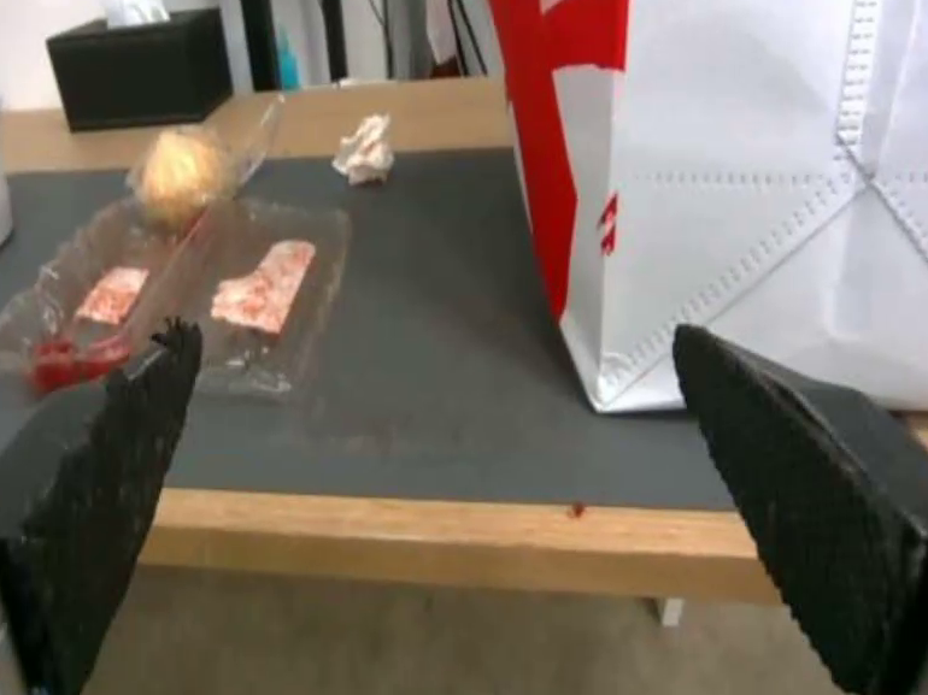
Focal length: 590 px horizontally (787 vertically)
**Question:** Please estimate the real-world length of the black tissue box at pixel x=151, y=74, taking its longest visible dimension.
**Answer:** About 23.1 centimetres.

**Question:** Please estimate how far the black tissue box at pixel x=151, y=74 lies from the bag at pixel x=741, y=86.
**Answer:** About 76.5 centimetres.

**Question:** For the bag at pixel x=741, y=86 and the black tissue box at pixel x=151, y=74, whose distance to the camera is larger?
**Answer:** The black tissue box.

